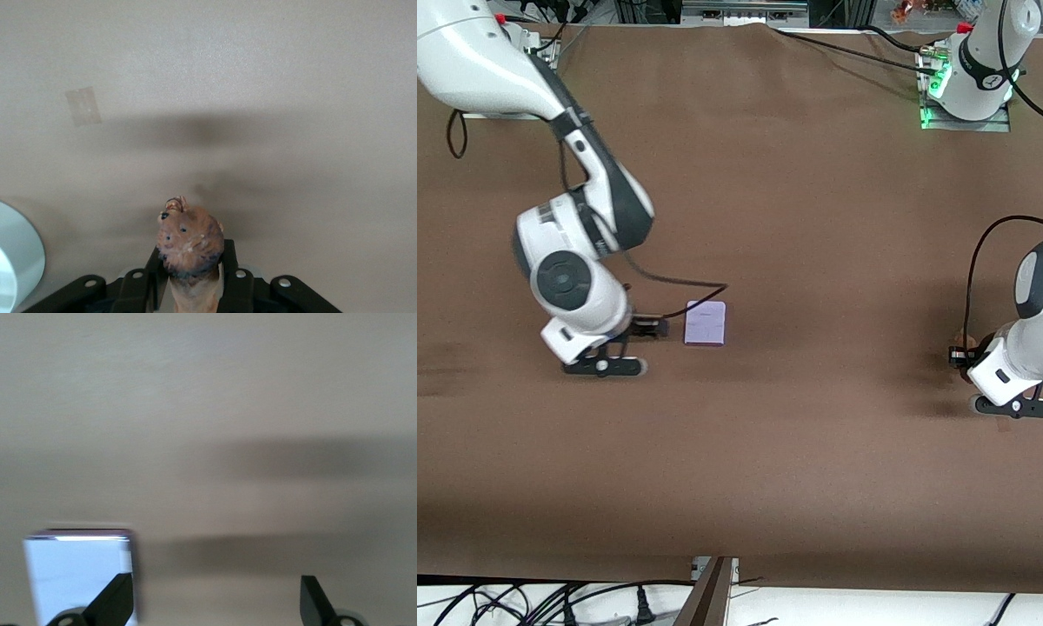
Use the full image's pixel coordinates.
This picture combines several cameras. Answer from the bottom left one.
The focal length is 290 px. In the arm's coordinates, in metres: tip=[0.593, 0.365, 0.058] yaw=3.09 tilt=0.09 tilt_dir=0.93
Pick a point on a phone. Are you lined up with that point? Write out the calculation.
Phone: pixel (73, 572)
Where the gripper would land: (228, 539)
Gap right in the image ≈ -0.118 m
Gap up in the image ≈ -0.022 m
Image right, in the arm's axes = (cos(yaw), sin(yaw)) = (cos(3.09), sin(3.09)) = (-0.999, 0.052)
Image up, in the arm's axes = (-sin(yaw), cos(yaw)) = (-0.052, -0.999)
Move = gap right × image right + gap up × image up = -0.118 × (-0.999, 0.052) + (-0.022) × (-0.052, -0.999) = (0.119, 0.016) m
Target = tip + move = (0.593, 0.365) + (0.119, 0.016) = (0.712, 0.381) m
Length of the move = √(0.119² + 0.016²) = 0.120 m
Lined up (within 0.02 m)? 0.120 ≥ 0.02, so no
